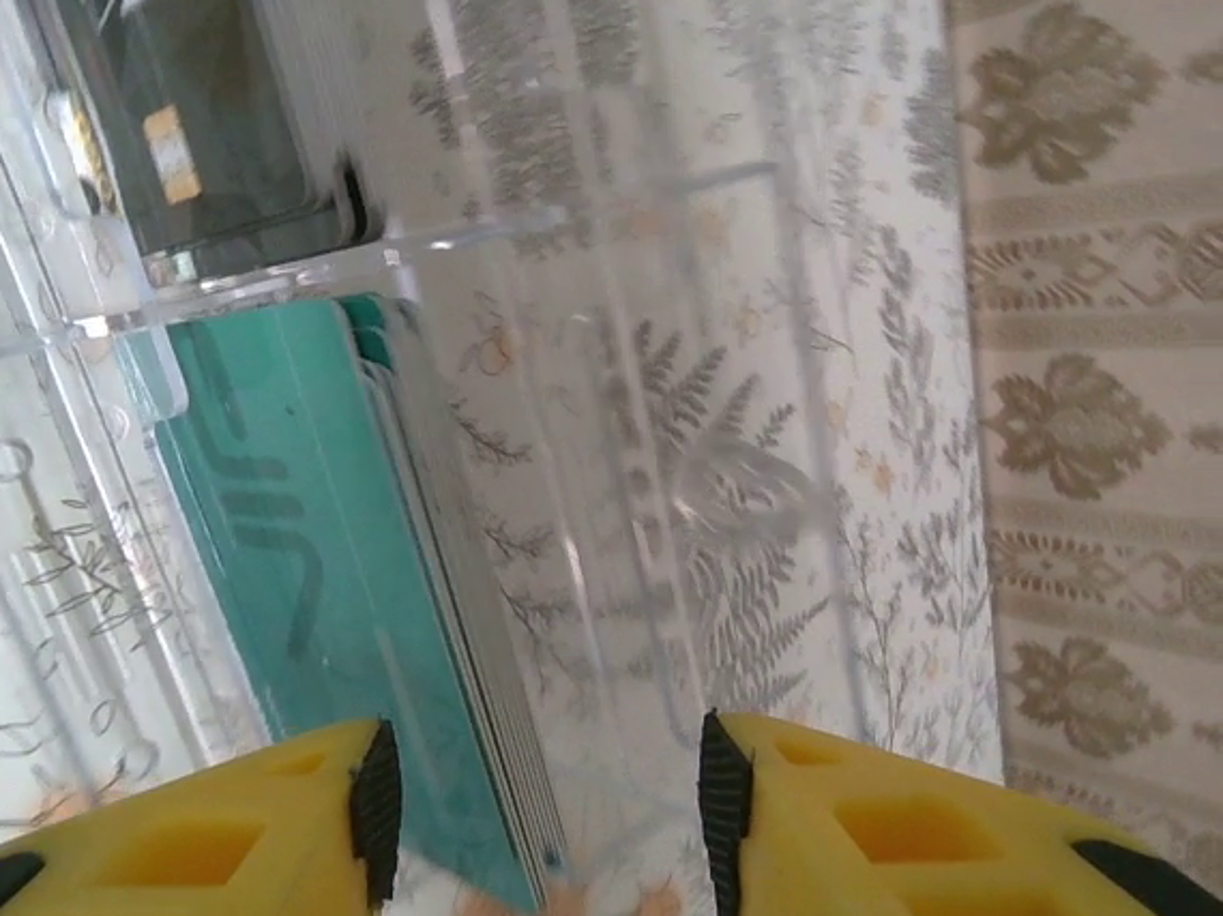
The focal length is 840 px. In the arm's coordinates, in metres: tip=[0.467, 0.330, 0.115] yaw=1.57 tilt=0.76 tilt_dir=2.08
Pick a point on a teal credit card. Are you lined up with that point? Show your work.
Teal credit card: at (275, 453)
Where the gripper would land if lowered straight down: (431, 690)
Error right in the image ≈ -0.012 m
Error up in the image ≈ 0.032 m
Image right, in the arm's axes = (cos(yaw), sin(yaw)) = (cos(1.57), sin(1.57)) = (0.001, 1.000)
Image up, in the arm's axes = (-sin(yaw), cos(yaw)) = (-1.000, 0.001)
Move = error right · image right + error up · image up = -0.012 · (0.001, 1.000) + 0.032 · (-1.000, 0.001) = (-0.032, -0.012) m
Goal = tip + move = (0.467, 0.330) + (-0.032, -0.012) = (0.435, 0.318) m
Distance to move = √((-0.032)² + (-0.012)²) = 0.034 m
Lined up (within 0.02 m)? 0.034 ≥ 0.02, so no
